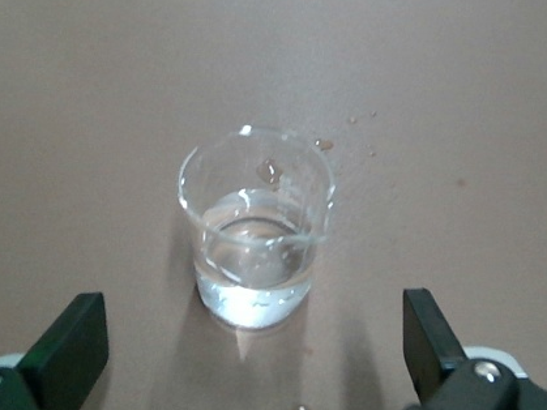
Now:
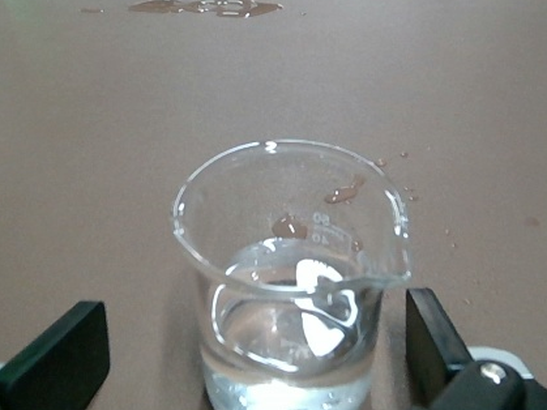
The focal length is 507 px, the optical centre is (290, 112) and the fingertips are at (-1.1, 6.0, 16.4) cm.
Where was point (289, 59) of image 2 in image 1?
[292, 7]
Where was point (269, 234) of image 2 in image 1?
[250, 179]
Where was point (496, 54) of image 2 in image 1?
[482, 17]
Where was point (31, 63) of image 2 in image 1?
out of view
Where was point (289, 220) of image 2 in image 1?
[270, 162]
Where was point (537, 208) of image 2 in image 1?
[470, 171]
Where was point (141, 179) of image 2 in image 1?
[155, 118]
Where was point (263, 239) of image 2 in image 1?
[243, 188]
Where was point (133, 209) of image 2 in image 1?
[148, 145]
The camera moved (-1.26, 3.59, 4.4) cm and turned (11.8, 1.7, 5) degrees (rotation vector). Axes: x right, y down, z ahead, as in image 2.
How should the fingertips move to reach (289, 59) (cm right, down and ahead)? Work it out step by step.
Same point in image 1: (292, 7)
Lens distortion: small
Without the rotation = (292, 7) rotated by (-11.8, -1.7, -5) degrees = (273, 114)
Parallax in y = 114 − 59 = 55 px
Pixels from centre = 114 − 112 = 2 px
Depth = (focal length × move down − pixels from centre × move ahead) ÷ parallax = (507 × 3.59 − 2 × 4.4) ÷ 55 = (1820.13 − 8.8) ÷ 55 = 1811.33 ÷ 55 = 32.9 cm
Right of the camera = (x − centre x) × depth ÷ focal length = (289 − 290) × 32.9 ÷ 507 = -0.1 cm
Down from the camera = (y − centre y) × depth ÷ focal length = (59 − 112) × 32.9 ÷ 507 = -3.4 cm
From the fingertips = (right, down, depth) − fingertips = (-0.1, -3.4, 32.9) − (-1.1, 6.0, 16.4) = (1.0, -9.4, 16.5) cm
Between the fingers? no
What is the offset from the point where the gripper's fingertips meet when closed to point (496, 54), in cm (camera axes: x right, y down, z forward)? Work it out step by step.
Same point in image 1: (482, 17)
Lens distortion: small
Without the rotation = (482, 17) rotated by (-11.8, -1.7, -5) degrees = (457, 108)
Parallax in y = 108 − 54 = 54 px
Pixels from centre = 108 − 112 = -4 px
Depth = (focal length × move down − pixels from centre × move ahead) ÷ parallax = (507 × 3.59 − (-4) × 4.4) ÷ 54 = (1820.13 − (-17.6)) ÷ 54 = 1837.73 ÷ 54 = 34.0 cm
Right of the camera ≈ 14.0 cm
Down from the camera ≈ -4.0 cm
From the fingertips = (right, down, depth) − fingertips = (14.0, -4.0, 34.0) − (-1.1, 6.0, 16.4) = (15.1, -10.0, 17.6) cm
Between the fingers? no
